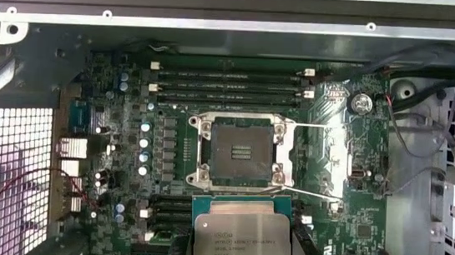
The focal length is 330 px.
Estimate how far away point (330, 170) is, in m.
0.32
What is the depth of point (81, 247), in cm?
29.9
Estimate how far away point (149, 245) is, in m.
0.31
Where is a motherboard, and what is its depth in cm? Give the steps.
Location: (181, 127)
Endpoints: (85, 160), (387, 162)
Span in pixels = √((387 − 85)² + (162 − 160)²) = 302 px
Physical span ≈ 28.6 cm
Distance from the camera = focal length × physical span ÷ span in pixels = 330 × 28.6 ÷ 302 = 31.3 cm
